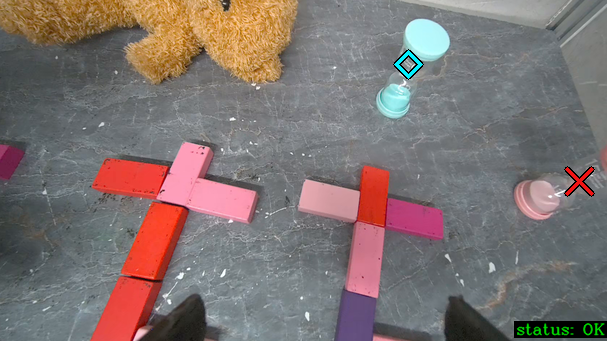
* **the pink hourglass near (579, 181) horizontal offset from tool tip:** 0.231 meters to the right.
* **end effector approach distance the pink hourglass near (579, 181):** 0.136 meters.
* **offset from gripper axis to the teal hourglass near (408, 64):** 0.078 meters to the right, 0.067 meters up.
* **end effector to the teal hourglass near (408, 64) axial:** 0.201 meters.
